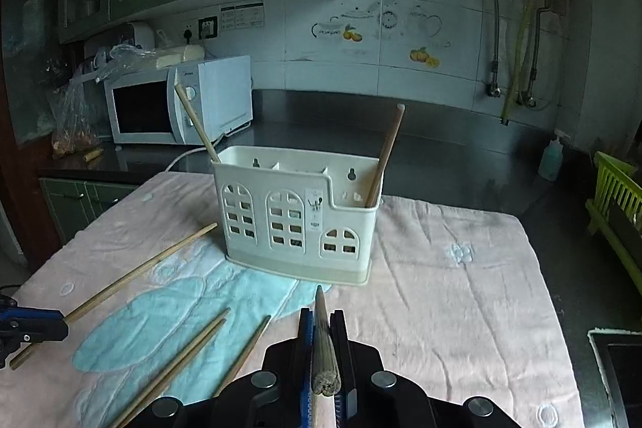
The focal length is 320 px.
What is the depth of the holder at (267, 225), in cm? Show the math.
True span ≈ 15.5 cm
Edge pixels: (286, 275), (299, 150)
Span in pixels = √((299 - 286)² + (275 - 150)²) = 126 px
Depth = focal length · true span / span in pixels = 320 · 15.5 / 126 = 39.4 cm
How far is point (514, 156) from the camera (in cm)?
92.4
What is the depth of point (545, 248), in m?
0.48
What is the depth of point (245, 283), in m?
0.38
